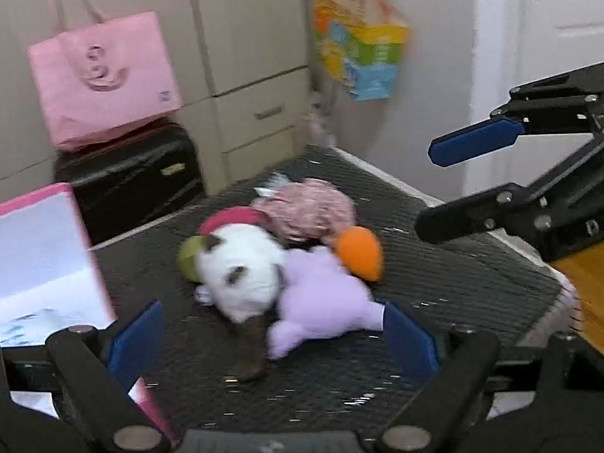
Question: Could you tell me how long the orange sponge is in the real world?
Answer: Along its longest axis, the orange sponge measures 0.056m.

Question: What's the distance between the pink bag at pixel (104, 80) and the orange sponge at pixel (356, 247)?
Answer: The straight-line distance between the pink bag at pixel (104, 80) and the orange sponge at pixel (356, 247) is 0.793m.

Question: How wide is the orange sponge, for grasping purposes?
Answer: Side to side, the width of the orange sponge is about 0.038m.

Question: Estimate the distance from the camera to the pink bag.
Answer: The depth of the pink bag is 0.982m.

